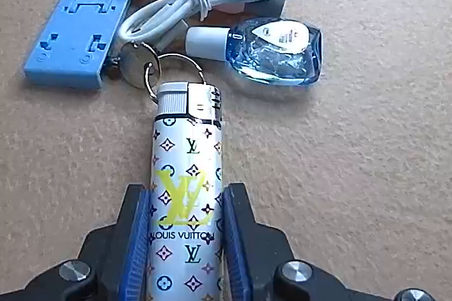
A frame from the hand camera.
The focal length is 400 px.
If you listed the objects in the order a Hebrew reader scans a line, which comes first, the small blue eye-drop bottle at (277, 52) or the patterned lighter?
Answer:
the small blue eye-drop bottle
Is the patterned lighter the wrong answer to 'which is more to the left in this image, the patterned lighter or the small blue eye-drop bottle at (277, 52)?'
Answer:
no
